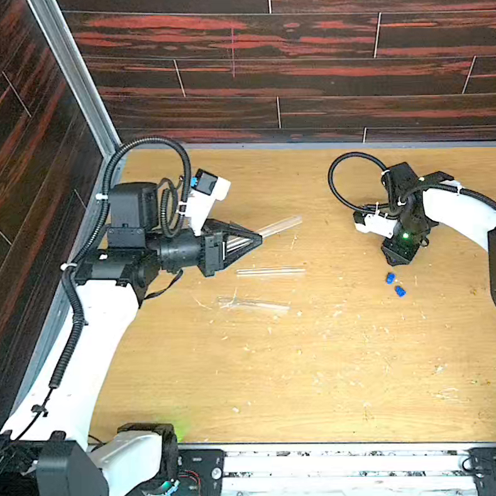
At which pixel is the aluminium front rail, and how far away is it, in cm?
(290, 484), 75.1 cm
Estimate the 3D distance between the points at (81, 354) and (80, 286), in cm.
9.1
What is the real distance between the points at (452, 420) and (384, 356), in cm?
15.5
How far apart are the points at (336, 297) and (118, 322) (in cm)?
51.7
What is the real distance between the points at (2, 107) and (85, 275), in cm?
46.5
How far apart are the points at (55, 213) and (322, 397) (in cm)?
67.7
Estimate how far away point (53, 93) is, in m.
1.006
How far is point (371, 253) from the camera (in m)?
1.012
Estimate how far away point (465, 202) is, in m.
0.683
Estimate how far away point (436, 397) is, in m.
0.829
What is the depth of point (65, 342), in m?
0.473
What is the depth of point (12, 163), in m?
0.848
